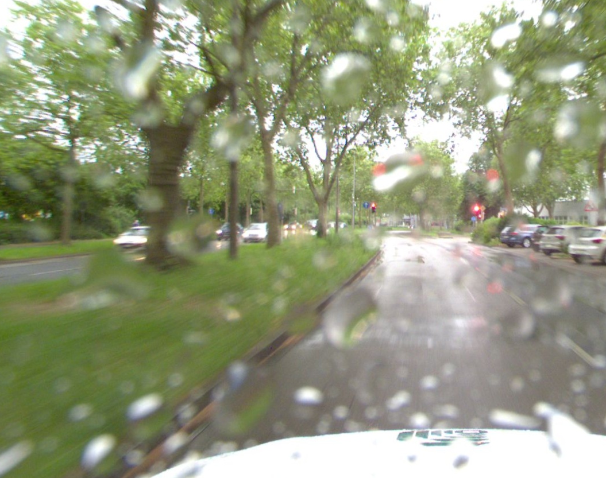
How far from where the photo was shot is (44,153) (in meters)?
36.9

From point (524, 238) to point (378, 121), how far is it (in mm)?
13070

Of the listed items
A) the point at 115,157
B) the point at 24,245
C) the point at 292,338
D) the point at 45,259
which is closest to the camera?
the point at 292,338

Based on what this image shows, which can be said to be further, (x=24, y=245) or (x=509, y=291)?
(x=24, y=245)

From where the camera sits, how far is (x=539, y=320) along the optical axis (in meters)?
7.51

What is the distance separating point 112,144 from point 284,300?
30.6 m

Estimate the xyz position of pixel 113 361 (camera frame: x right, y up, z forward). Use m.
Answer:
(-1.45, -0.98, 5.10)

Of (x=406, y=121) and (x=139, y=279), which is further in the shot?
(x=406, y=121)

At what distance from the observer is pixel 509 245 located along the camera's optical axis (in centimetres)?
3433

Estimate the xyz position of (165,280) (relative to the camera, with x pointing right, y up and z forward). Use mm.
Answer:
(-2132, -677, 10224)

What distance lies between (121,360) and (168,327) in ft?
4.94

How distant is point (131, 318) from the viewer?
6983mm

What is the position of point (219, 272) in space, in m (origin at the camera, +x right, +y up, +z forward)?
(-1.50, -0.65, 11.82)

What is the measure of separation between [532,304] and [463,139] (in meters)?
32.6

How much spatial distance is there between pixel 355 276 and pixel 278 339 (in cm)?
799

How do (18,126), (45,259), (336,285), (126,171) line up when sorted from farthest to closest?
(126,171) → (18,126) → (45,259) → (336,285)

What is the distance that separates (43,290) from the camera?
10.2 meters

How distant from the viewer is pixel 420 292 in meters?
11.3

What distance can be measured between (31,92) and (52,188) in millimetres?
18194

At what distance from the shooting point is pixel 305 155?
43.7 metres

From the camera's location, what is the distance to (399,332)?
727cm

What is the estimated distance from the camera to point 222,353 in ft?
18.6

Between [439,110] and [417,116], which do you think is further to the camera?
[417,116]
